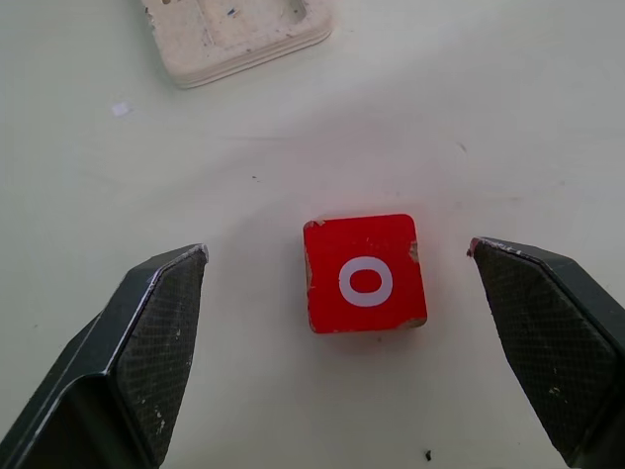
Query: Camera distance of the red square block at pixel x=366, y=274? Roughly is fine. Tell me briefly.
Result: Maybe 0.10 meters.
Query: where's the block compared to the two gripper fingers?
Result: on the pale surface, between them
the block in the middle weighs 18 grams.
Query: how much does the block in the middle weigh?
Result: it weighs 18 grams.
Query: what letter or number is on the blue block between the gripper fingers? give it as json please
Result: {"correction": "the block is red, not blue", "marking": "a white o or 0"}
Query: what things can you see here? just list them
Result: a marked block, two black gripper fingers, a pale piece with rounded corners, a whitish surface
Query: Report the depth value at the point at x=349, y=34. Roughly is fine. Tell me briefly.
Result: 0.13 meters.
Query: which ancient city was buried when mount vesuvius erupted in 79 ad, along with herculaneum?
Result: it was pompeii, a roman city near modern naples.
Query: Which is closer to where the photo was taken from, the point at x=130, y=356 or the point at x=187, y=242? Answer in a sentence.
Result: That would be the point at x=130, y=356.
